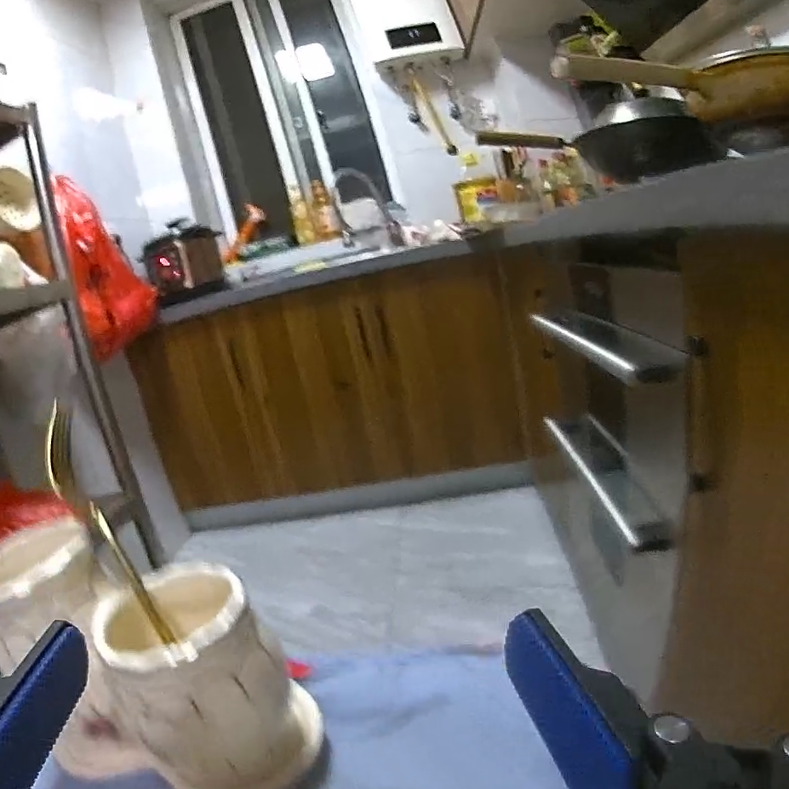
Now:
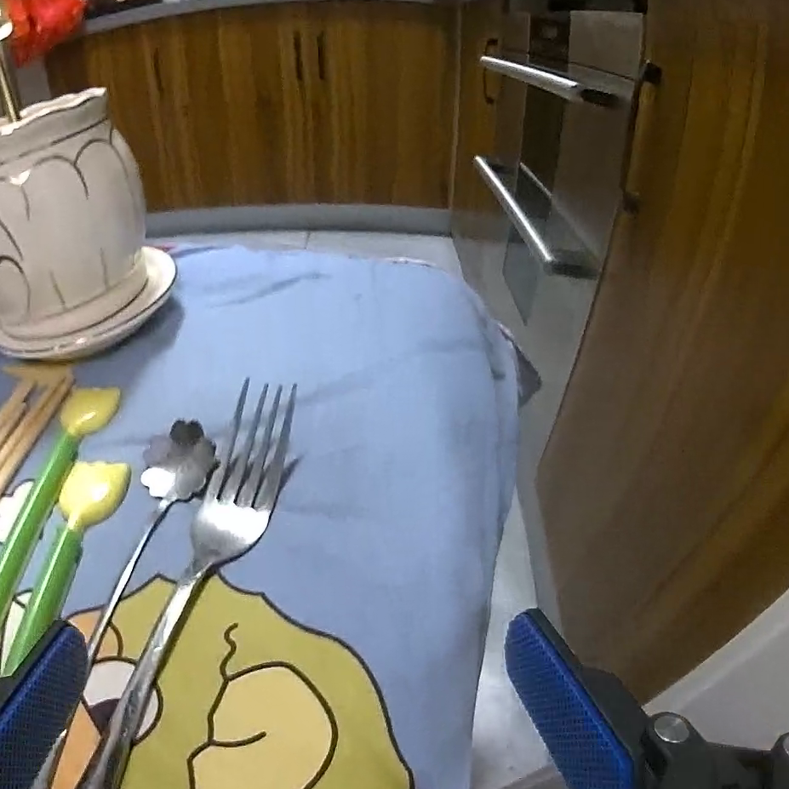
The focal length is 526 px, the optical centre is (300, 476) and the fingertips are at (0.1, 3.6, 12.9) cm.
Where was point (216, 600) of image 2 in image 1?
out of view
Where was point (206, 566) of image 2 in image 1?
out of view
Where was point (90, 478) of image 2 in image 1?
out of view
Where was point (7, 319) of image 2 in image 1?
[179, 769]
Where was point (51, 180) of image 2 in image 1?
[217, 691]
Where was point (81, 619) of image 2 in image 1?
out of view
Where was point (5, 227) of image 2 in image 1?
[182, 729]
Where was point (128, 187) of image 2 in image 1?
[278, 675]
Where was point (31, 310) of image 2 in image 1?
[204, 772]
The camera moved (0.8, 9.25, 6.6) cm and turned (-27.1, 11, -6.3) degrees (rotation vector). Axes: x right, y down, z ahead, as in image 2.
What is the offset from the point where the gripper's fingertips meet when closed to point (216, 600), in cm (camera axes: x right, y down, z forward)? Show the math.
Match in image 1: out of view, so can't triangulate
Depth by eye ~ 14.1 cm
Right of the camera = (x - centre x) * depth / focal length = (216 - 300) * 14.1 / 526 = -2.3 cm
Down from the camera = (y - centre y) * depth / focal length = (600 - 476) * 14.1 / 526 = 3.3 cm
Offset = (right, down, depth) - fingertips = (-2.3, 3.3, 14.1) - (0.1, 3.6, 12.9) = (-2.4, -0.3, 1.2) cm
Between the fingers? maybe
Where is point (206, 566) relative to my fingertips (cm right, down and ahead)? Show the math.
Match in image 1: out of view, so can't triangulate
Depth by eye ~ 14.9 cm
Right of the camera = (x - centre x) * depth / focal length = (206 - 300) * 14.9 / 526 = -2.7 cm
Down from the camera = (y - centre y) * depth / focal length = (566 - 476) * 14.9 / 526 = 2.5 cm
Offset = (right, down, depth) - fingertips = (-2.7, 2.5, 14.9) - (0.1, 3.6, 12.9) = (-2.8, -1.1, 2.0) cm
Between the fingers? no
